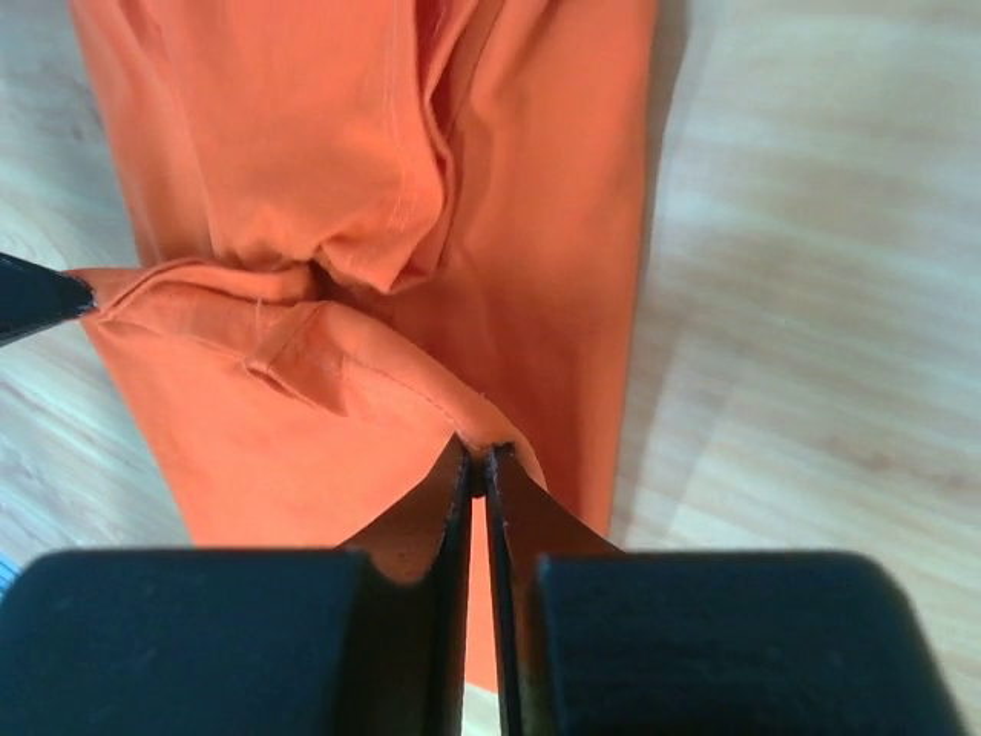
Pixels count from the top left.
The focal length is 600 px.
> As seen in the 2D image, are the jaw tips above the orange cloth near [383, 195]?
No.
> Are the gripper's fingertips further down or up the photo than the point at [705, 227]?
The gripper's fingertips are further down in the photo.
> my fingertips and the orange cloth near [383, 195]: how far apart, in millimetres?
The fingertips are 79 millimeters from the orange cloth.
